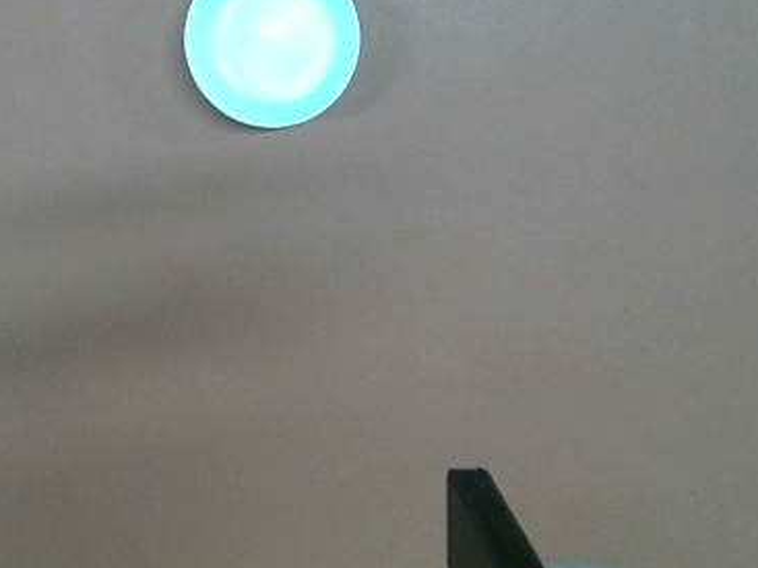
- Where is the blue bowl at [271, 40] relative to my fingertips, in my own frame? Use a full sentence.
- Measured from the fingertips in the gripper frame, the blue bowl at [271, 40] lies 19 mm to the right, 121 mm up and 433 mm forward.
